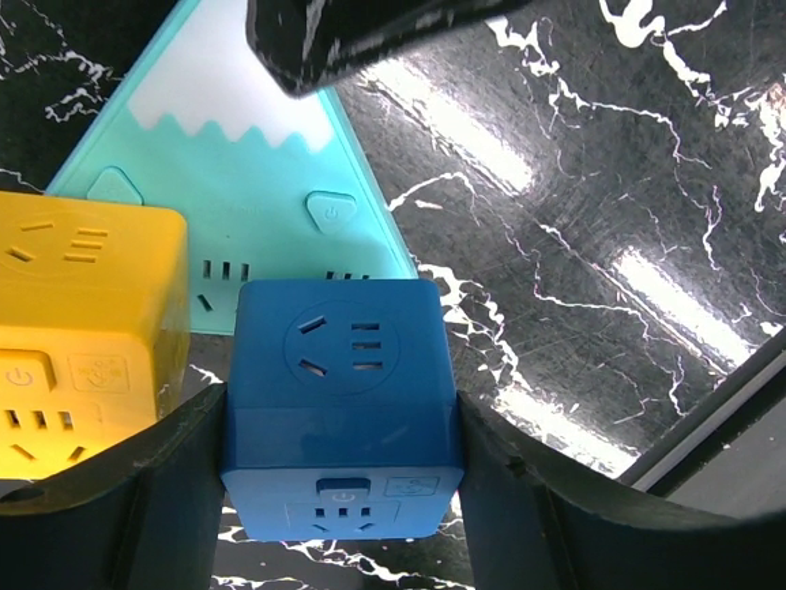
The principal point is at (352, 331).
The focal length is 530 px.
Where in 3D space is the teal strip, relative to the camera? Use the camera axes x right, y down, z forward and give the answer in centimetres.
(-2.8, -5.0, 15.8)
